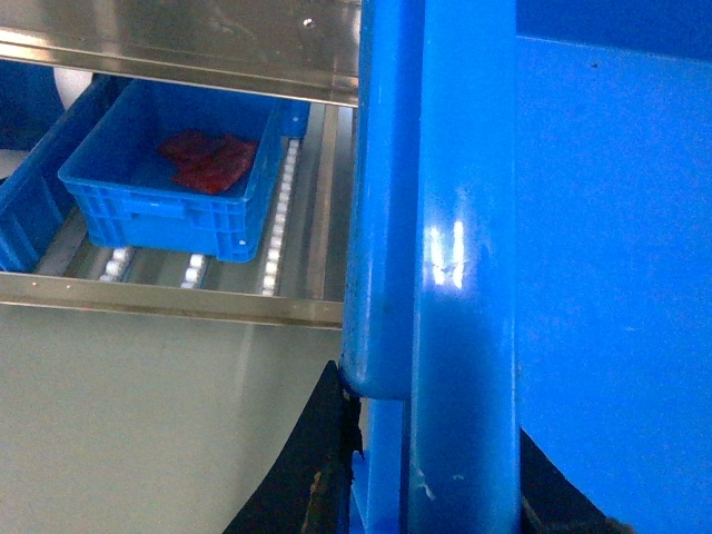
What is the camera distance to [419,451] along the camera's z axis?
6.4cm

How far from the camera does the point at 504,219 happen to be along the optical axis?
0.217 feet

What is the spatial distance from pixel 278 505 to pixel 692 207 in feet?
0.94

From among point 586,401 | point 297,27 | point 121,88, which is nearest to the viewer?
point 586,401

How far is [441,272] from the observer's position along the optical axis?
0.07m

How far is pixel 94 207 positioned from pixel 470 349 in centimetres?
89.2

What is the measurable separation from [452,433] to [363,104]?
57mm

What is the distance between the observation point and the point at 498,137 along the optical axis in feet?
0.22

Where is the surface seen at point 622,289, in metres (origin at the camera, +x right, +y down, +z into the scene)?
(0.137, 0.007, 0.240)

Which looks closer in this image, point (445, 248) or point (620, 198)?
point (445, 248)

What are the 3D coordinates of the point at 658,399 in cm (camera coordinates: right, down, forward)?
(15.2, 6.4, 23.3)

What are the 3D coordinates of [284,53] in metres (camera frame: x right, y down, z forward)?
(-0.076, -0.208, 0.415)

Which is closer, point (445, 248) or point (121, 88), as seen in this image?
point (445, 248)

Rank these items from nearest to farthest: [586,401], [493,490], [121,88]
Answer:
[493,490]
[586,401]
[121,88]

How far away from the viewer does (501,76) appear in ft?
0.22

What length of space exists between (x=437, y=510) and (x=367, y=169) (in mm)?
54

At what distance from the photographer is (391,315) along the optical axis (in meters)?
0.07

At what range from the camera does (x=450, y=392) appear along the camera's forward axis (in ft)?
0.21

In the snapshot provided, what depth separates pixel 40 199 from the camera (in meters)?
0.83

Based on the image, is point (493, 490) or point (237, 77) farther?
point (237, 77)

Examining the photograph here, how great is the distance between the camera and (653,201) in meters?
0.25

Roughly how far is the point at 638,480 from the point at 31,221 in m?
0.97
